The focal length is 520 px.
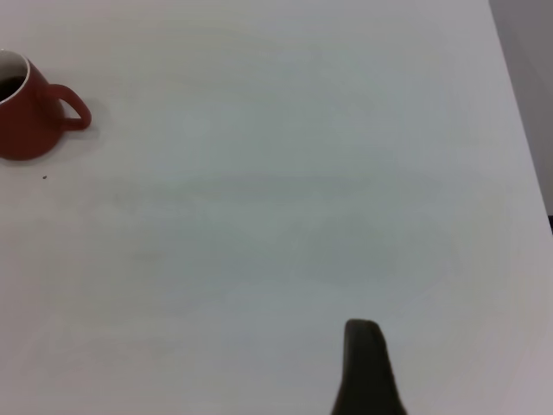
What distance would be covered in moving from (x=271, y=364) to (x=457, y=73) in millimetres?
421

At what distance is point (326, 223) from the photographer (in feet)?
1.791

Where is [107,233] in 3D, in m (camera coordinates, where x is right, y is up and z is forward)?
(-0.168, -0.022, 0.540)

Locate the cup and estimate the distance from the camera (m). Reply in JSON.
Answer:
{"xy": [26, 117], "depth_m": 0.541}

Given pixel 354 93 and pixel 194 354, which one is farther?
pixel 354 93

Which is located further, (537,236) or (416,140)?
(416,140)

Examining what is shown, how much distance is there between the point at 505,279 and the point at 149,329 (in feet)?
1.129

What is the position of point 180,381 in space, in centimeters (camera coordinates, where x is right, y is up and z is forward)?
(-8.1, -15.0, 46.6)

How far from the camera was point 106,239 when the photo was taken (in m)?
0.536

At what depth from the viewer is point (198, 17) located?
70.1cm

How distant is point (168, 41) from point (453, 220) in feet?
1.360

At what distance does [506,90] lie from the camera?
0.636 m

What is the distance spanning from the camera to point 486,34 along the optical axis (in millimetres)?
684

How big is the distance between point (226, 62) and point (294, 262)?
285mm

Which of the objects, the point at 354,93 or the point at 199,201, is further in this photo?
the point at 354,93

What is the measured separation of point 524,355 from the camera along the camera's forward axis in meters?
0.479

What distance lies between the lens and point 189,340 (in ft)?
1.591

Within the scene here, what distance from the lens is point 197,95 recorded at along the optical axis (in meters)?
0.633
